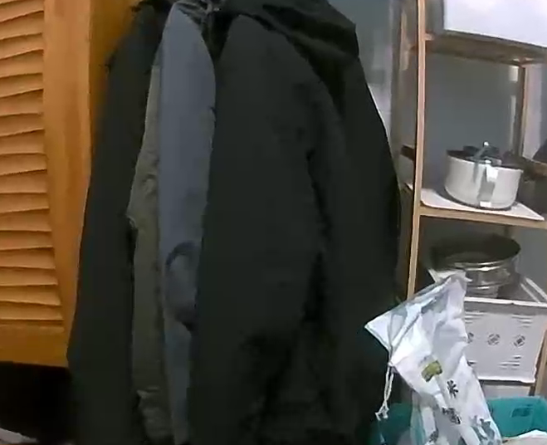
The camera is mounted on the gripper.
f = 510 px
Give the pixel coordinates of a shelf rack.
(486, 175)
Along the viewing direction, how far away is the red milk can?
not in this picture
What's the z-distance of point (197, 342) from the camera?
0.641 m
